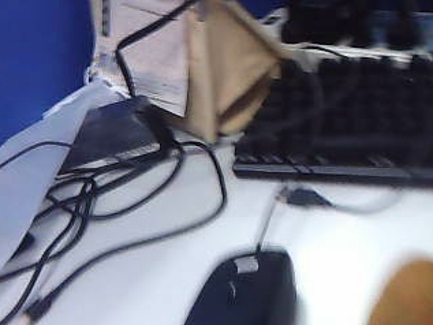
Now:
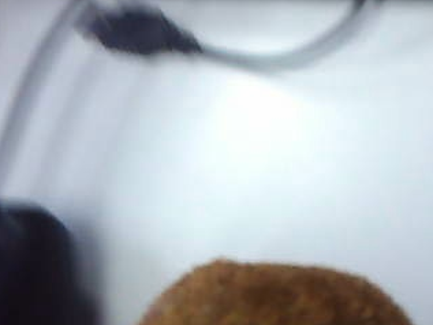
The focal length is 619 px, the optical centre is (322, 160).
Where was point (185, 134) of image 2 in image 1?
[325, 236]
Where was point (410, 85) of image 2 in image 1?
[418, 220]
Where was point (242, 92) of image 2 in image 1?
[349, 221]
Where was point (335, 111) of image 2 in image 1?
[388, 228]
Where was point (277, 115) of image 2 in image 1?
[364, 229]
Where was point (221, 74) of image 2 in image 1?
[340, 215]
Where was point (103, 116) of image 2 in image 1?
[287, 229]
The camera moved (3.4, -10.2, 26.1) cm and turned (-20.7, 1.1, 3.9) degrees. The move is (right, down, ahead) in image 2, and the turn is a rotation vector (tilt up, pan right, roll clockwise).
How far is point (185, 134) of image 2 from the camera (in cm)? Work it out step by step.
In image 1: (325, 236)
Lens distortion: small
Corrected for the turn = (325, 236) rotated by (20.7, -1.1, -3.9) degrees = (310, 9)
Parallax in x = 310 − 185 = 125 px
Pixels from centre = 310 − 322 = -12 px
Depth = (focal length × move right − pixels from centre × move ahead) / parallax = (619 × 3.4 − (-12) × 26.1) / 125 = (2104.6 − (-313.2)) / 125 = 2417.8 / 125 = 19.3 cm
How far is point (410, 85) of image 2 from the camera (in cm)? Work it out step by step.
In image 1: (418, 220)
Lens distortion: small
Corrected for the turn = (418, 220) rotated by (20.7, -1.1, -3.9) degrees = (405, -14)
Parallax in y = -14 − 85 = -99 px
Pixels from centre = -14 − 160 = -174 px
Depth = (focal length × move down − pixels from centre × move ahead) / parallax = (619 × (-10.2) − (-174) × 26.1) / (-99) = (-6313.8 − (-4541.4)) / (-99) = -1772.4 / (-99) = 17.9 cm
